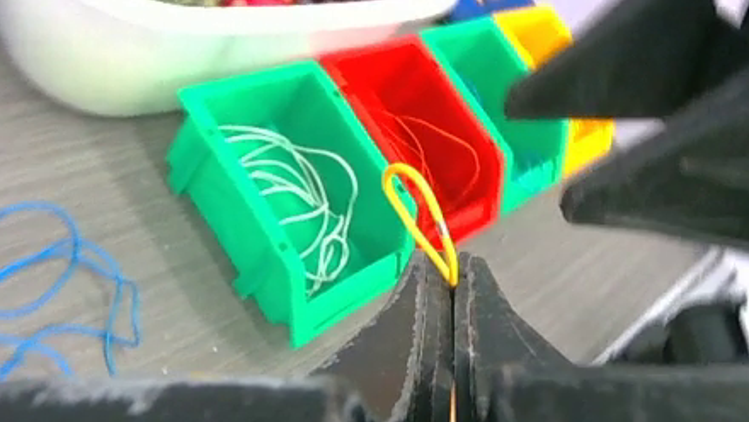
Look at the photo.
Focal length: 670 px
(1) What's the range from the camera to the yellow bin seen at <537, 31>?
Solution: approximately 771 millimeters
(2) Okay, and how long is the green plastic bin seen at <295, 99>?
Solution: approximately 183 millimeters
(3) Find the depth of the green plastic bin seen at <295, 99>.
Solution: approximately 519 millimeters
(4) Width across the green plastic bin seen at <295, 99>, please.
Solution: approximately 129 millimeters
